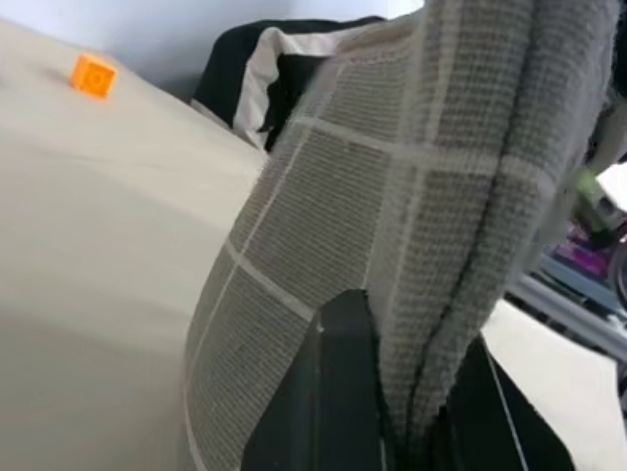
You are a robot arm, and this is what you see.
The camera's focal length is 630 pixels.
Give the depth of the surface at column 421, row 352 relative to the camera. Measure in mm. Answer in a sentence. Answer: From the viewpoint of this photo, the surface at column 421, row 352 is 64 millimeters away.
From this vantage point, how far off is the surface at column 329, row 305, in mm? Answer in a sentence. Answer: Looking through the camera, the surface at column 329, row 305 is about 79 millimeters away.
Find the distance between the surface at column 390, row 363 and the surface at column 450, row 221. Measure in mm. Answer in a sentence. Answer: The surface at column 390, row 363 and the surface at column 450, row 221 are 16 millimeters apart.
Of the surface at column 431, row 291 and the surface at column 321, row 257, which has the smaller depth? Answer in a sentence. Answer: In the depth comparison of the surface at column 431, row 291 and the surface at column 321, row 257, the closer one is the surface at column 431, row 291.
what depth is the surface at column 544, row 104 at
Measure in mm. Answer in a sentence. Answer: In this image, the depth of the surface at column 544, row 104 is roughly 65 millimeters.
What's the distance to the surface at column 390, row 363 from the camera position, in mm? Answer in a sentence. Answer: Relative to the camera, the surface at column 390, row 363 sits at a depth of 65 millimeters.
Estimate how far from the lens the surface at column 450, row 221 is. Measure in mm. Answer in a sentence. Answer: The range from the camera to the surface at column 450, row 221 is 64 millimeters.
